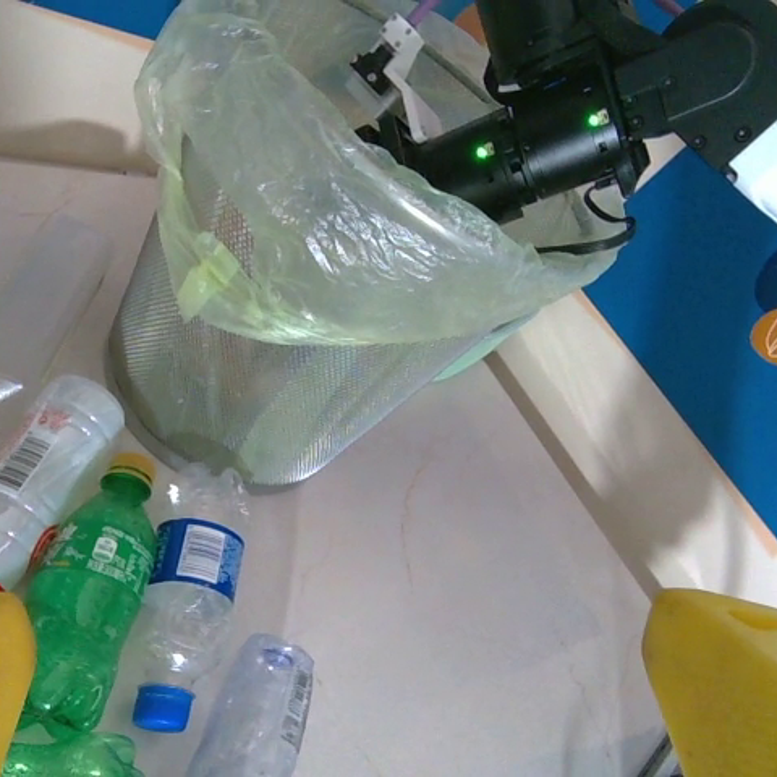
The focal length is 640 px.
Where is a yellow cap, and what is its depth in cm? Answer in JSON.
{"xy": [136, 465], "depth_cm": 40.9}
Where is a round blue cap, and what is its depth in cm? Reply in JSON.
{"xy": [161, 704], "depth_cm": 33.8}
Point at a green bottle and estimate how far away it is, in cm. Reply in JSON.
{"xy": [83, 599], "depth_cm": 32.9}
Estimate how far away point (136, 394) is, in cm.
44.9
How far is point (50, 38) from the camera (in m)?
0.528
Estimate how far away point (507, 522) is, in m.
0.646
